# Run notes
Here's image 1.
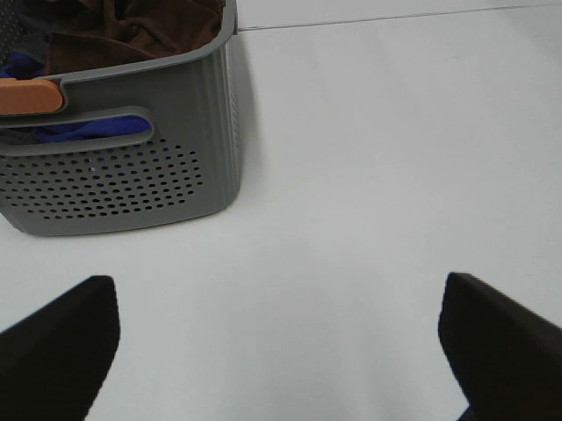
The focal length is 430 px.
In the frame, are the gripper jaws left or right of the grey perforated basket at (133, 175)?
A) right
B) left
A
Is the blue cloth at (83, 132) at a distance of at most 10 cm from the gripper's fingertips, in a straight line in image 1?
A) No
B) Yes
A
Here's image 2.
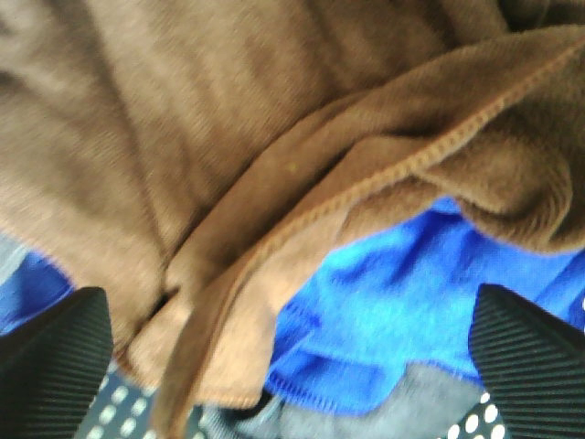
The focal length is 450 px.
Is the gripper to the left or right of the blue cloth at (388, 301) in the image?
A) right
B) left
B
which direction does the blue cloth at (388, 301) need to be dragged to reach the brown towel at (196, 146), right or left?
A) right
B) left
B
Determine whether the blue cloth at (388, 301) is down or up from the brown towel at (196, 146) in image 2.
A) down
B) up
A
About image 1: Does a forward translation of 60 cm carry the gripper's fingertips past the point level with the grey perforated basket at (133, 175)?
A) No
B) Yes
B
